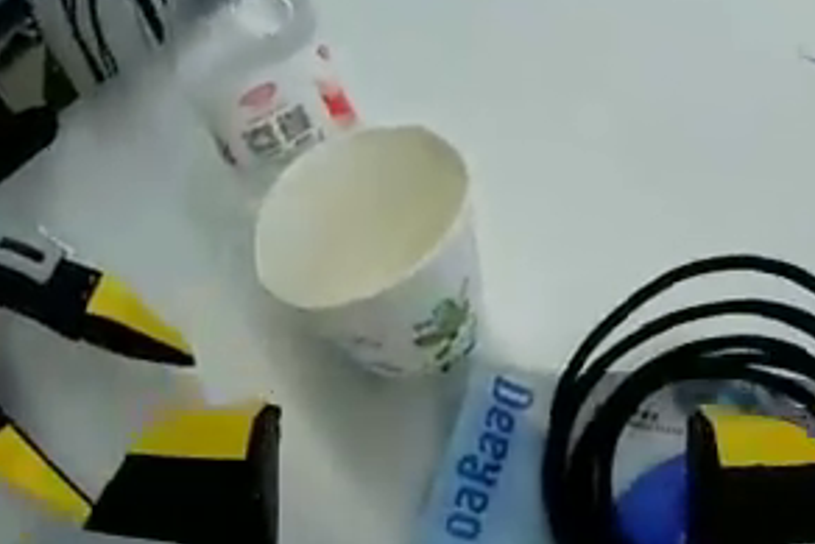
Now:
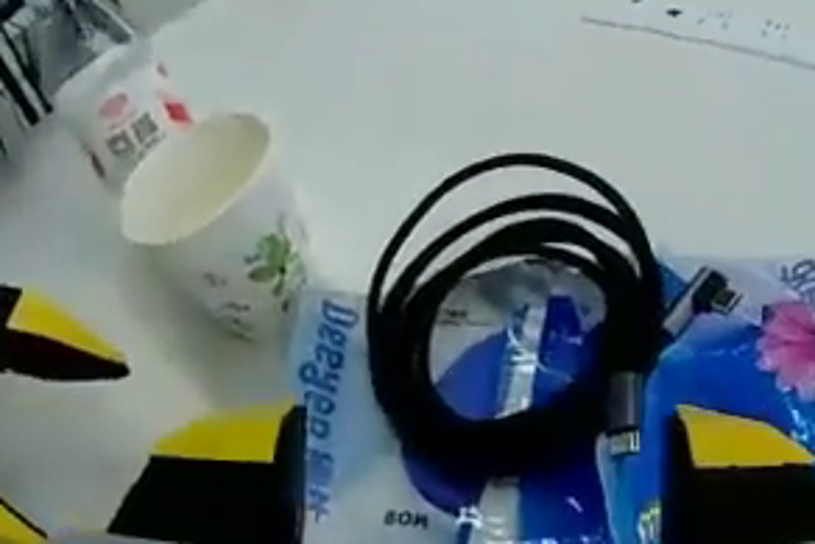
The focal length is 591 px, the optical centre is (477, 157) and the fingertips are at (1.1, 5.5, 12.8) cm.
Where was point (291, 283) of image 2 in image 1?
[458, 347]
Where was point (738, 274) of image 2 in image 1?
out of view
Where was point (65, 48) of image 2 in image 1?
out of view
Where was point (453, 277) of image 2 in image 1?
[657, 383]
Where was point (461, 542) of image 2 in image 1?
out of view
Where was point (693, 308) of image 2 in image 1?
out of view
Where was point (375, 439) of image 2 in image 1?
out of view
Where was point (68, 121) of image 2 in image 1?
[193, 100]
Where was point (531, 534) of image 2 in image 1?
out of view
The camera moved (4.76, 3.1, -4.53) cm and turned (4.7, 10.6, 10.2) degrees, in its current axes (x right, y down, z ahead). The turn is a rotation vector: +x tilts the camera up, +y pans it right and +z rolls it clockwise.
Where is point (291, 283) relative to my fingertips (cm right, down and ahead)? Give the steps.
Match in image 1: (458, 347)
Lens distortion: small
Corrected for the turn = (458, 347) rotated by (-4.7, -10.6, -10.2) degrees = (385, 416)
Shift in y = 416 - 283 = 133 px
Pixels from centre = 416 - 157 = 259 px
Depth = (focal length × move down - pixels from centre × move ahead) / shift = (591 × 3.1 - 259 × (-4.53)) / 133 = (1832.1 - (-1173.27)) / 133 = 3005.37 / 133 = 22.6 cm
Right of the camera ≈ -7.5 cm
Down from the camera ≈ 5.1 cm
From the fingertips = (right, down, depth) - fingertips = (-7.5, 5.1, 22.6) - (1.1, 5.5, 12.8) = (-8.6, -0.4, 9.8) cm
Would the fingertips close on that exact spot? no
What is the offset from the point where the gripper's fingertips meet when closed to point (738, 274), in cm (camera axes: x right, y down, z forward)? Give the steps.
Match in image 1: out of view, so can't triangulate
Depth ≈ 20.4 cm
Right of the camera ≈ 9.8 cm
Down from the camera ≈ 4.4 cm
From the fingertips = (right, down, depth) - fingertips = (9.8, 4.4, 20.4) - (1.1, 5.5, 12.8) = (8.7, -1.1, 7.6) cm
Would the fingertips close on that exact spot? no
